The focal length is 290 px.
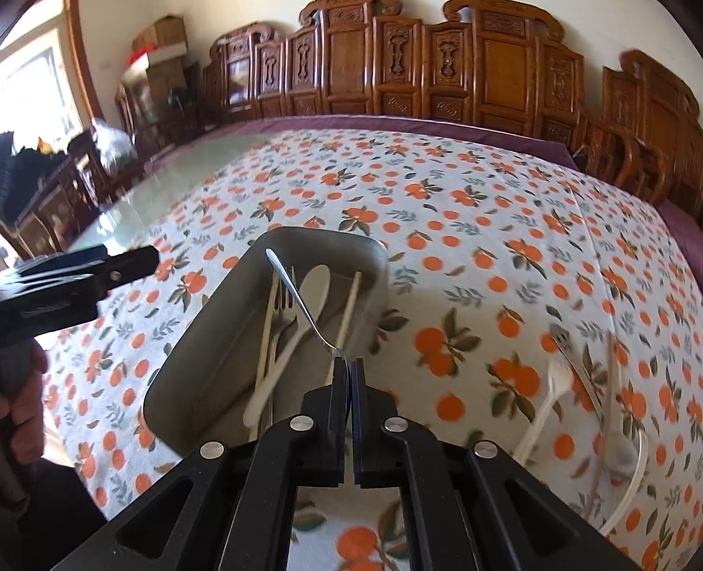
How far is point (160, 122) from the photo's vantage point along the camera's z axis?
1235mm

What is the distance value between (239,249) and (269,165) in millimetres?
268

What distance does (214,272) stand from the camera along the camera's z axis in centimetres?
31.0

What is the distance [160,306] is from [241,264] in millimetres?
145

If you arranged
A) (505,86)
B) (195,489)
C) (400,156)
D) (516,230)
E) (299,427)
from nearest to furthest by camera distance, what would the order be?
(195,489)
(299,427)
(516,230)
(400,156)
(505,86)

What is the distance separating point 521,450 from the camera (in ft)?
0.495

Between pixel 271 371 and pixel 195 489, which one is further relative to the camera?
pixel 271 371

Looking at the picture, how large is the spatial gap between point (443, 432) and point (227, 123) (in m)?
1.923

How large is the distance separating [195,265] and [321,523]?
315 millimetres

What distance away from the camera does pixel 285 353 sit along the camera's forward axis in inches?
8.40

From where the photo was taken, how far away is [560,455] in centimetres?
14.0

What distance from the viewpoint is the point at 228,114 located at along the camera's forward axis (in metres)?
1.443

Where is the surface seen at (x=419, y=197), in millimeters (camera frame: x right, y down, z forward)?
(93, -120, 373)

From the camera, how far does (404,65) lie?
37.62 inches

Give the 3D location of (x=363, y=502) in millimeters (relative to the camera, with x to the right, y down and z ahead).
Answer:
(8, 138, 144)

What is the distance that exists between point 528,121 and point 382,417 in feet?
4.172

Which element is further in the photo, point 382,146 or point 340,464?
point 382,146

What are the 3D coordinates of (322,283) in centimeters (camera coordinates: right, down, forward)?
(-2.6, -0.2, 26.0)

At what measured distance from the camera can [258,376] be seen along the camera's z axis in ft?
0.649

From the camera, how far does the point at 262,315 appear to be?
0.257 meters

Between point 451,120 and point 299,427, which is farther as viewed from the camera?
point 451,120

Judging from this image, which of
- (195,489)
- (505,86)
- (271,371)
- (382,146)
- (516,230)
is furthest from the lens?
(505,86)

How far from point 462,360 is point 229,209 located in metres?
0.387
